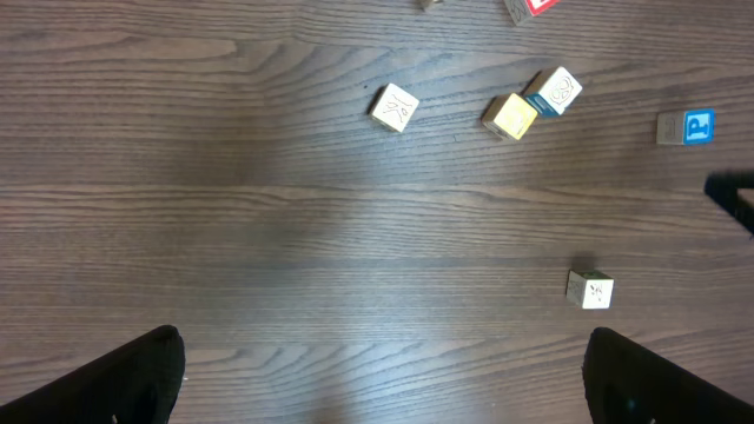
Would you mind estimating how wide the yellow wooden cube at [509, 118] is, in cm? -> 3.8 cm
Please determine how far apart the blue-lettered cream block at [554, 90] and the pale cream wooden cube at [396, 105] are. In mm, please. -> 138 mm
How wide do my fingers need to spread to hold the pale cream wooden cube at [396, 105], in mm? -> 29 mm
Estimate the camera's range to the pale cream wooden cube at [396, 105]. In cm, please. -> 31.4 cm
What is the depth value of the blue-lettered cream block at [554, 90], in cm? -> 32.6 cm
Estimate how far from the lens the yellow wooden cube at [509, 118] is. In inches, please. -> 12.9 in
